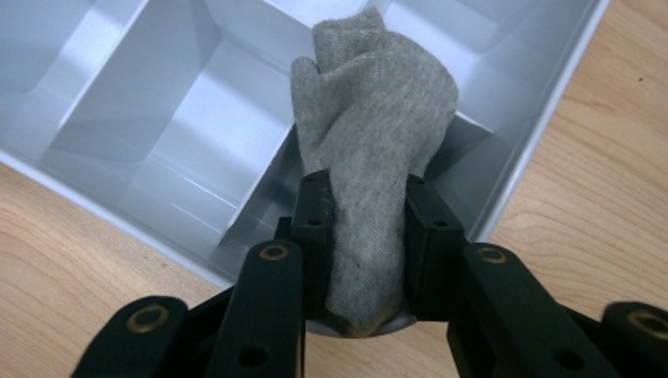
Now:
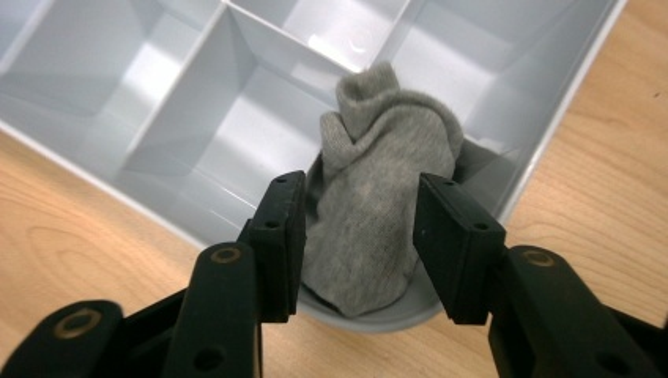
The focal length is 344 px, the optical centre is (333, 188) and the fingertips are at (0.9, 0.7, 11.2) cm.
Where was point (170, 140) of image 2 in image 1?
[116, 118]
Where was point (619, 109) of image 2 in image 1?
[605, 93]
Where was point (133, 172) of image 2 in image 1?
[67, 153]
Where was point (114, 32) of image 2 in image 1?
out of view
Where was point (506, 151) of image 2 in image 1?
[500, 129]
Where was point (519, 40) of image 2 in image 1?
[503, 20]
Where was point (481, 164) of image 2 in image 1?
[471, 144]
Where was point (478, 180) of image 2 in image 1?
[468, 162]
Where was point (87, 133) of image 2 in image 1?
[18, 111]
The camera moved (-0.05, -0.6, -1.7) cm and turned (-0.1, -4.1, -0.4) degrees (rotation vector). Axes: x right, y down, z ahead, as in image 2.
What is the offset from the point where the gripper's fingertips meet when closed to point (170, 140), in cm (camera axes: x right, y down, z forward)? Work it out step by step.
Match in image 1: (116, 118)
Lens distortion: small
With the camera's turn undone = (116, 118) rotated by (0.1, 4.1, 0.4) degrees = (149, 119)
Shift in x = 149 − 170 = -21 px
Pixels from centre = 149 − 333 = -184 px
Depth = (focal length × move right − pixels from centre × move ahead) ÷ shift = (344 × (-0.05) − (-184) × (-1.7)) ÷ (-21) = (-17.2 − 312.8) ÷ (-21) = -330 ÷ (-21) = 15.7 cm
Right of the camera = (x − centre x) × depth ÷ focal length = (170 − 333) × 15.7 ÷ 344 = -7.4 cm
Down from the camera = (y − centre y) × depth ÷ focal length = (140 − 188) × 15.7 ÷ 344 = -2.2 cm
From the fingertips = (right, down, depth) − fingertips = (-7.4, -2.2, 15.7) − (0.9, 0.7, 11.2) = (-8.3, -2.9, 4.5) cm
Would the fingertips close on that exact spot? no
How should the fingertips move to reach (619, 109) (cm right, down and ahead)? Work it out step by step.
Match in image 1: (605, 93)
Lens distortion: small
With the camera's turn undone = (605, 93) rotated by (0.1, 4.1, 0.4) degrees = (648, 88)
Shift in x = 648 − 619 = 29 px
Pixels from centre = 648 − 333 = 315 px
Depth = (focal length × move right − pixels from centre × move ahead) ÷ shift = (344 × (-0.05) − 315 × (-1.7)) ÷ 29 = (-17.2 − (-535.5)) ÷ 29 = 518.3 ÷ 29 = 17.9 cm
Right of the camera ≈ 15.1 cm
Down from the camera ≈ -4.2 cm
From the fingertips = (right, down, depth) − fingertips = (15.1, -4.2, 17.9) − (0.9, 0.7, 11.2) = (14.2, -4.9, 6.7) cm
Would the fingertips close on that exact spot? no
